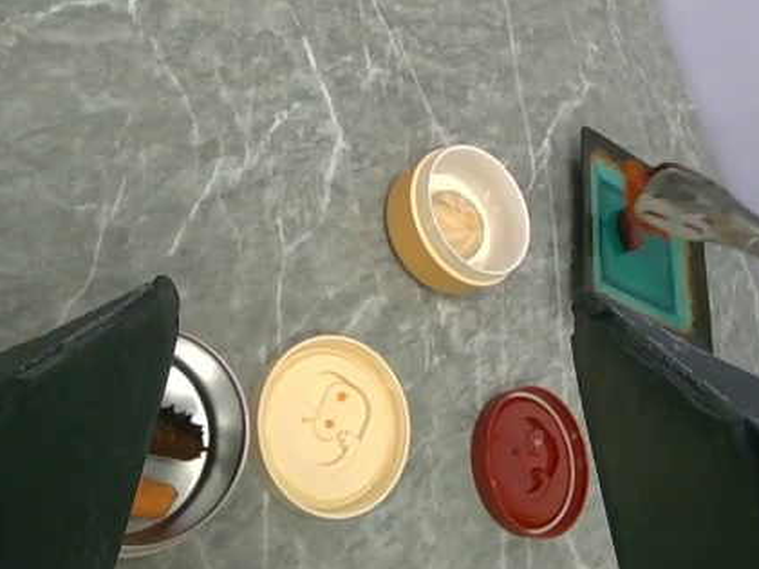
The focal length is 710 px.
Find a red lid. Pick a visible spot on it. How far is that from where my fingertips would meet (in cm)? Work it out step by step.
Where the fingertips would meet: pixel (372, 302), depth ≈ 14.9 cm
Red lid: pixel (530, 452), depth ≈ 57.3 cm
Forward = object depth - fingertip depth = 57.3 - 14.9 = 42.4 cm
Right of the fingertips ≈ 11.1 cm
Down from the fingertips ≈ 17.3 cm
Total distance = √(forward² + right² + down²) = √(42.4² + 11.1² + 17.3²) = 47.1 cm
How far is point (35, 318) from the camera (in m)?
0.392
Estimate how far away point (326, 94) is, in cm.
57.8
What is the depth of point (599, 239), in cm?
71.6
